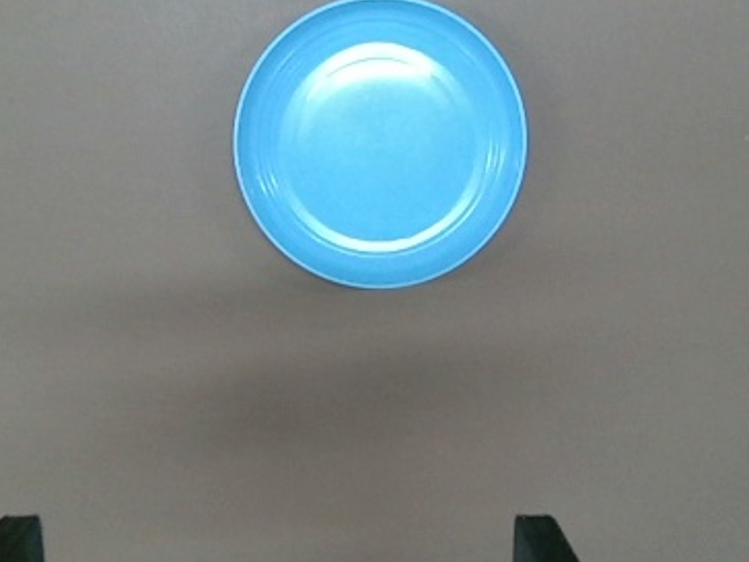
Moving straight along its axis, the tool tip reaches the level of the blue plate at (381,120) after 40 cm.
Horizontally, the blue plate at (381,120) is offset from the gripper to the right.
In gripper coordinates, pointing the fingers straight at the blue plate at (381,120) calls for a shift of 4 cm right and 10 cm up.
